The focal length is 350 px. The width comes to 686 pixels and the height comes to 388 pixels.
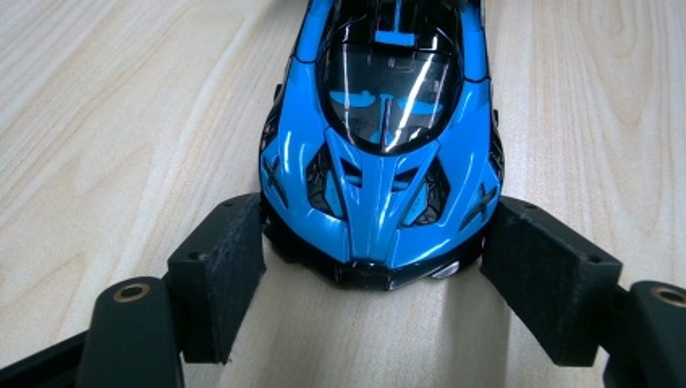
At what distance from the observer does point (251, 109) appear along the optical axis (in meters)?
0.132

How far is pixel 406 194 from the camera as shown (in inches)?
3.19

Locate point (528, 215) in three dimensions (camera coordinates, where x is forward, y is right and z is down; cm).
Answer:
(7.7, 4.1, 0.5)

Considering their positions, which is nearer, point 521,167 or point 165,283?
point 165,283

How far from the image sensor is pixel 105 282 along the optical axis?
0.103m

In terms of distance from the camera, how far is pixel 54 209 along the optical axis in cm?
11.4

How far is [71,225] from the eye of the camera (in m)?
0.111

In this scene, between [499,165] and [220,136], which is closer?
[499,165]

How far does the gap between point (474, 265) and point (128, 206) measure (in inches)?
4.40

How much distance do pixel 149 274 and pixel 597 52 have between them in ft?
0.623

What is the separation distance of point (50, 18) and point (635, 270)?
0.804 feet

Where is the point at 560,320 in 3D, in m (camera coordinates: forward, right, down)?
(0.066, 0.042, 0.024)

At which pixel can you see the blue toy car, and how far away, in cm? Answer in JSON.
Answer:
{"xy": [381, 154], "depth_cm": 8.4}

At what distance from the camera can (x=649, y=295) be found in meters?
0.057

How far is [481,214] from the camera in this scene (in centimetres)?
8.2

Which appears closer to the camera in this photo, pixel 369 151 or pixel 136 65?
pixel 369 151

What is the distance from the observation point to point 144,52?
146mm

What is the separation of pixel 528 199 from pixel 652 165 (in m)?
0.049
